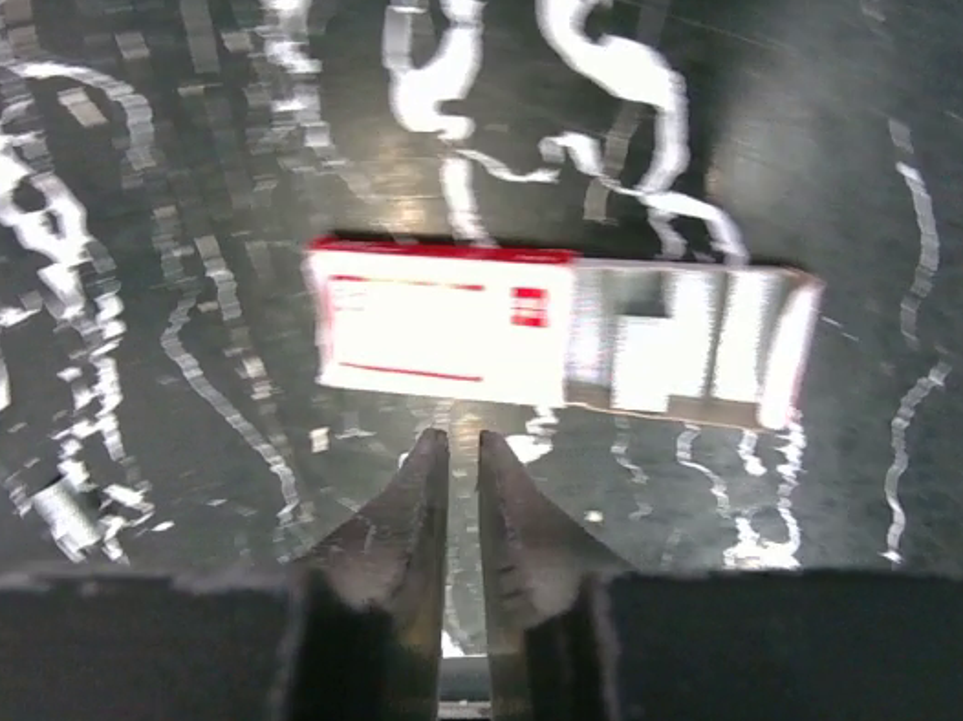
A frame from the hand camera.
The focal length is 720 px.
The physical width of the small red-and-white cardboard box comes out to forty-one millimetres.
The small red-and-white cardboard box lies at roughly one hundred eighty-four millimetres from the camera.
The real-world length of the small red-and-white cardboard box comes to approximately one hundred twenty-six millimetres.
